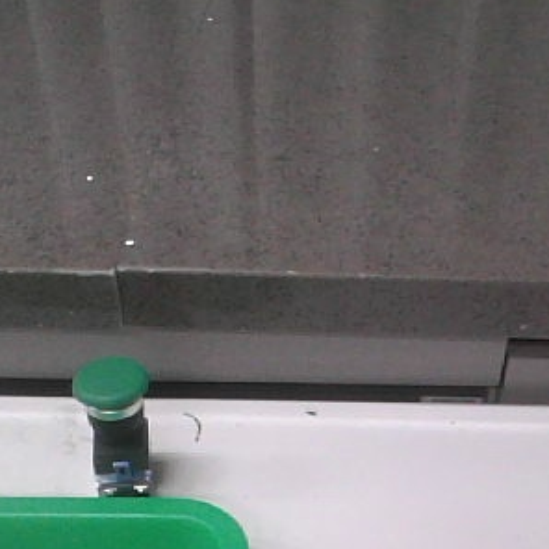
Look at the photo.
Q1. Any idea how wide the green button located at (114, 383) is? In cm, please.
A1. 3.8 cm

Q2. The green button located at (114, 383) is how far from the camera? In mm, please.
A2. 457 mm

